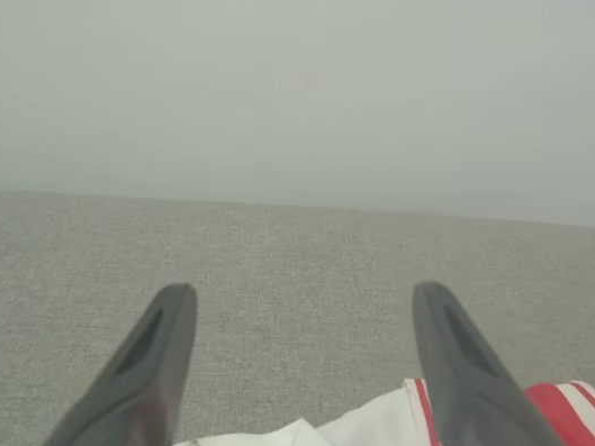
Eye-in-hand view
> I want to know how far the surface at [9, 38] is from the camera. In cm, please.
54.8 cm
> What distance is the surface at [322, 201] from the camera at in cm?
63.7 cm
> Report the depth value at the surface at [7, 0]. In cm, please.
53.2 cm
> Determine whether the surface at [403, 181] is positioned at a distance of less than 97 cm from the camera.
yes
